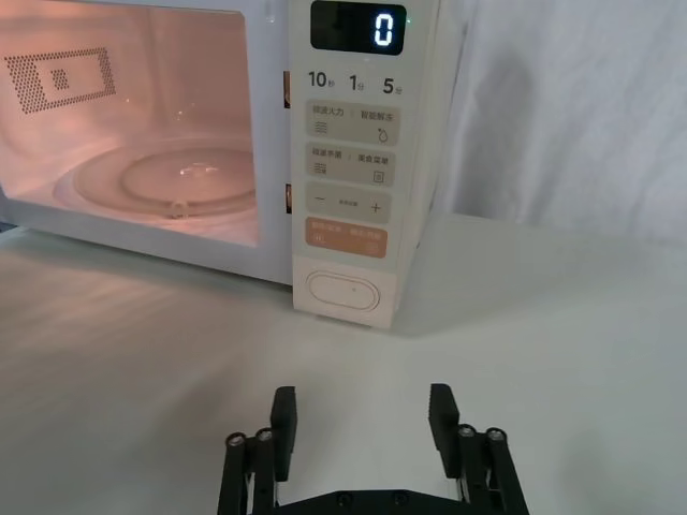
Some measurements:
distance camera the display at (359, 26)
22.5 cm.
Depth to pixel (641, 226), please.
56.7 cm.
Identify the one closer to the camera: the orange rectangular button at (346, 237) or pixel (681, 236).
The orange rectangular button at (346, 237).
